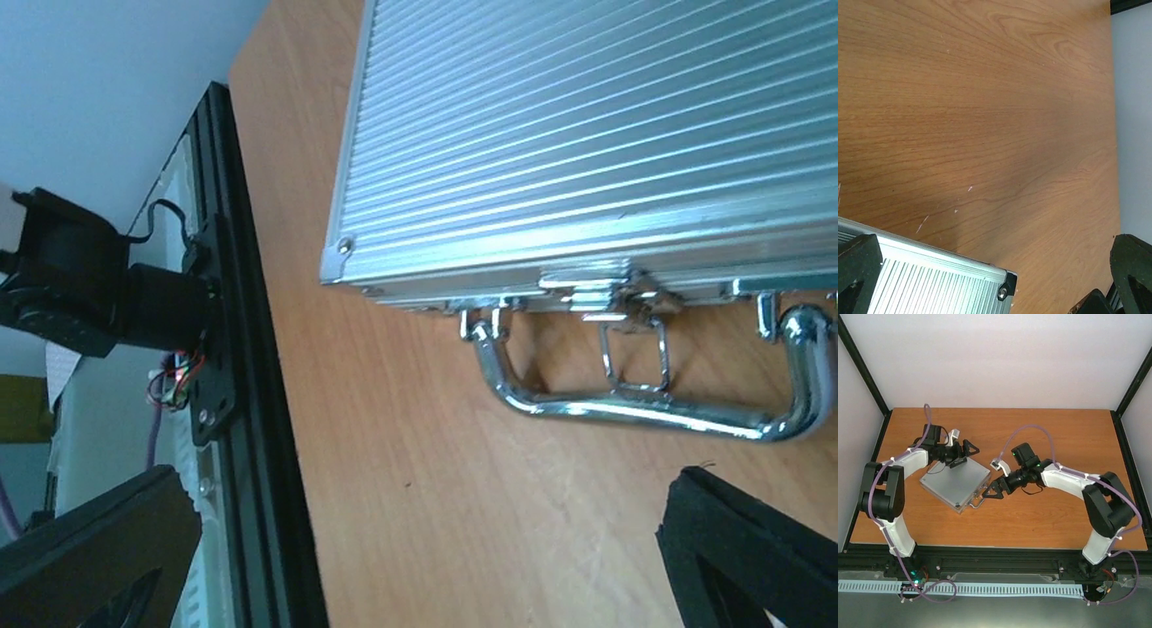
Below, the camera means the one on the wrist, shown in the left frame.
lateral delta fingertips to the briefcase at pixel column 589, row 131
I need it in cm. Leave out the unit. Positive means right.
4.2

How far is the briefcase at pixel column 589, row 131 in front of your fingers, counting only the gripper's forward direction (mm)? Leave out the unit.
69

